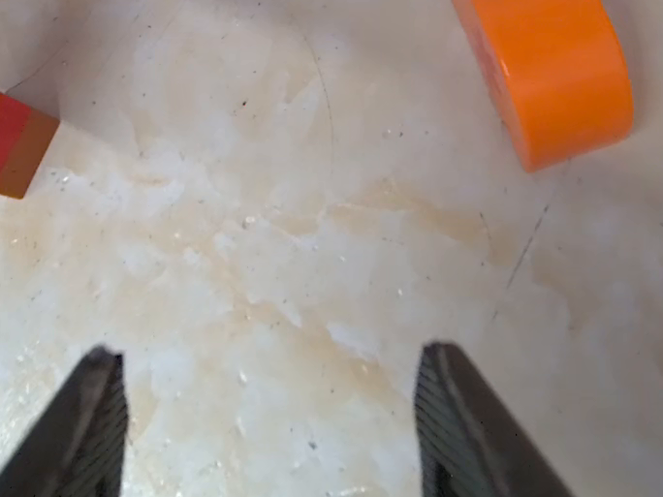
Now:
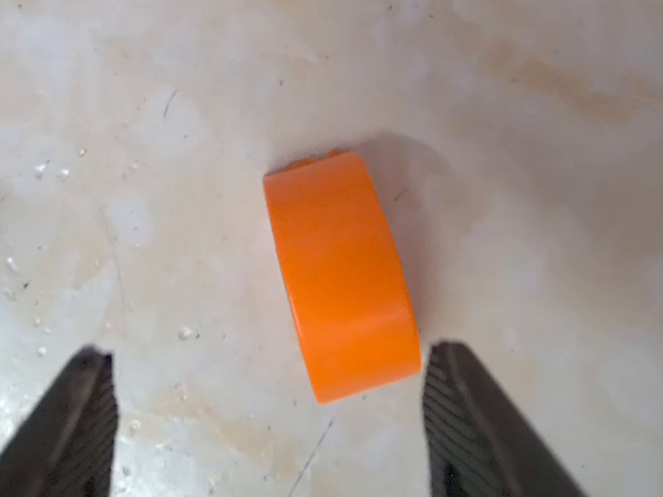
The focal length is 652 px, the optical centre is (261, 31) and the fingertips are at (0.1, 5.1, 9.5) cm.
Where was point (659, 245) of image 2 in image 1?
out of view
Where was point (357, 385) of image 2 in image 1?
[570, 152]
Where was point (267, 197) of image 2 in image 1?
[454, 0]
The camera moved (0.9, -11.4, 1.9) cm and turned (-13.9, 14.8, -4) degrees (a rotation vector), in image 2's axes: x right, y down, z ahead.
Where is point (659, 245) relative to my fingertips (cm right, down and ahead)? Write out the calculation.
Match in image 1: out of view, so can't triangulate
Estimated depth ≈ 21.5 cm
Right of the camera ≈ 13.1 cm
Down from the camera ≈ 6.6 cm
Offset = (right, down, depth) - fingertips = (13.1, 6.6, 21.5) - (0.1, 5.1, 9.5) = (13.0, 1.5, 12.0) cm
Between the fingers? no
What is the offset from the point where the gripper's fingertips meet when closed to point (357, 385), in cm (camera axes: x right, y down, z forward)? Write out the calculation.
Match in image 1: (570, 152)
Lens distortion: small
With the camera's turn undone = (570, 152) rotated by (13.9, -14.8, 4) degrees = (376, 2)
Parallax in y = 2 - 385 = -383 px
Pixels from centre = 2 - 31 = -29 px
Depth = (focal length × move down - pixels from centre × move ahead) / parallax = (652 × (-11.4) - (-29) × 1.9) / (-383) = (-7432.8 - (-55.1)) / (-383) = -7377.7 / (-383) = 19.3 cm
Right of the camera ≈ 2.8 cm
Down from the camera ≈ 9.8 cm
Offset = (right, down, depth) - fingertips = (2.8, 9.8, 19.3) - (0.1, 5.1, 9.5) = (2.7, 4.7, 9.8) cm
Between the fingers? no
